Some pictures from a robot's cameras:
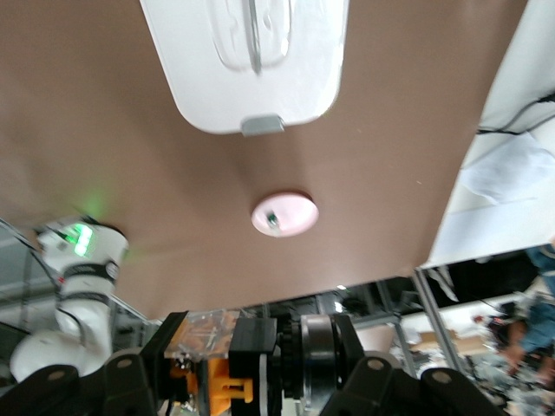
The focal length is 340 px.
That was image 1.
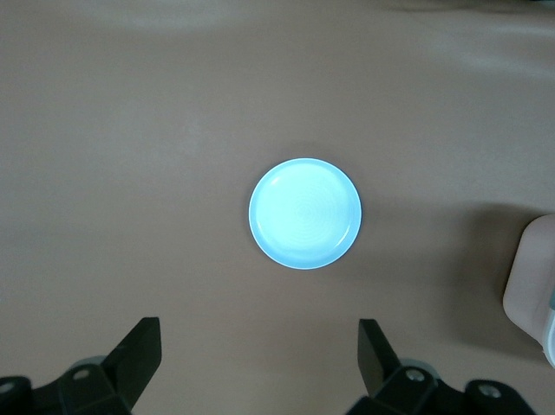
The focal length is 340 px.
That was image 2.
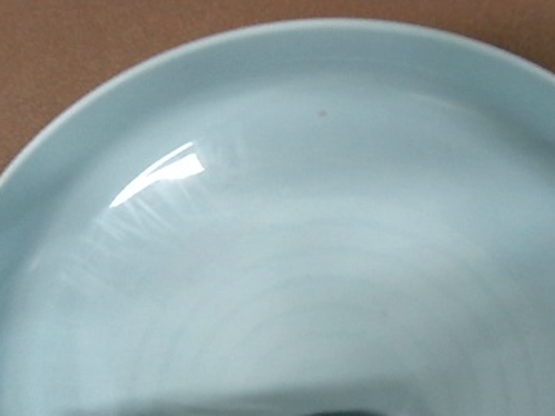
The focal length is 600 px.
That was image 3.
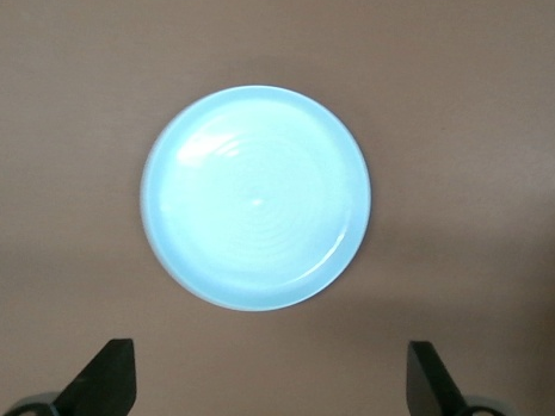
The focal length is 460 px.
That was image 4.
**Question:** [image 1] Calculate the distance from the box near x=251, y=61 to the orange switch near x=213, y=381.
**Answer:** 0.406 m.

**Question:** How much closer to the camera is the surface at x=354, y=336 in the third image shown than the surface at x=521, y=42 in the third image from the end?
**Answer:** 0.398 m.

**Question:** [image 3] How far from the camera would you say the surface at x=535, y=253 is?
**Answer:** 0.131 m.

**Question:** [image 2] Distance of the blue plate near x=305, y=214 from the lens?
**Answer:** 0.572 m.

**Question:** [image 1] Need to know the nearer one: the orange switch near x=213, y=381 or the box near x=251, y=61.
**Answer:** The orange switch.

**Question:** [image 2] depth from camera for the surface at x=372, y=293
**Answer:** 0.588 m.

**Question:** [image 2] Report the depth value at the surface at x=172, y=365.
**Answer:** 0.615 m.

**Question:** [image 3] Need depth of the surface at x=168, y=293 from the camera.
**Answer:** 0.143 m.

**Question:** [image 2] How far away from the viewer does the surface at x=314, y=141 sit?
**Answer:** 0.565 m.

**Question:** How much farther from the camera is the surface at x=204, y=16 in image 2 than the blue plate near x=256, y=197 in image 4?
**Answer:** 0.155 m.

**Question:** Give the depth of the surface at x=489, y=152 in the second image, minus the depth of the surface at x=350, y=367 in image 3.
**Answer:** 0.416 m.

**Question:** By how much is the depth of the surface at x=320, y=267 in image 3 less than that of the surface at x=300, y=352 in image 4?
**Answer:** 0.272 m.

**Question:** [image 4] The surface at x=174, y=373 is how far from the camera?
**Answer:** 0.415 m.

